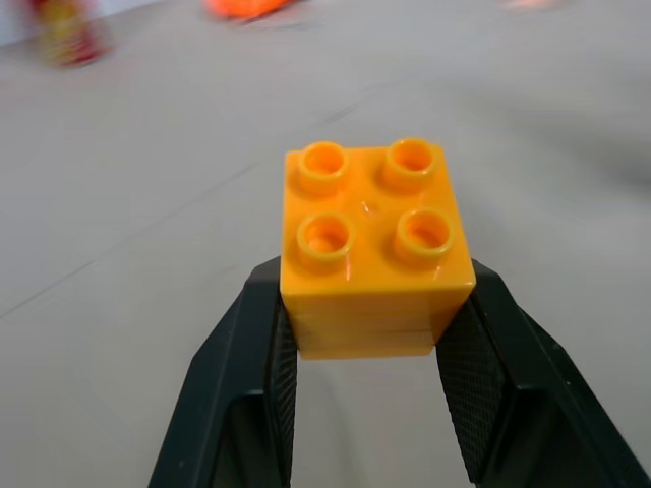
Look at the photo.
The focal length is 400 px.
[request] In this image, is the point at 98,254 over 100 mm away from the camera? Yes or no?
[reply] Yes
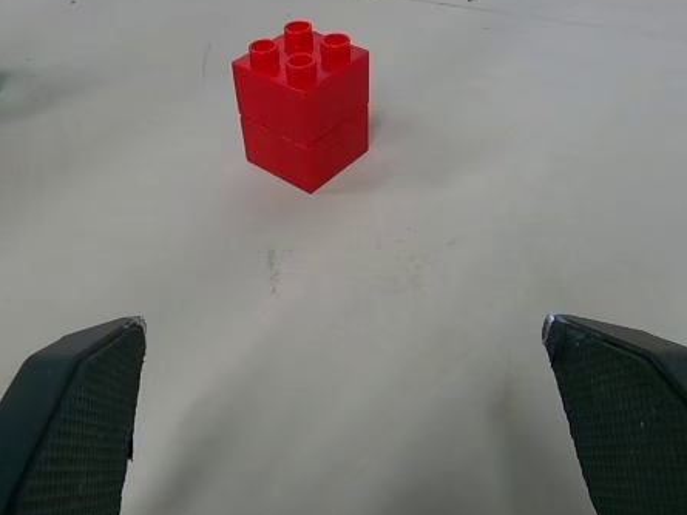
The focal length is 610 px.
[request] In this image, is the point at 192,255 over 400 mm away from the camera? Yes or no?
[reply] No
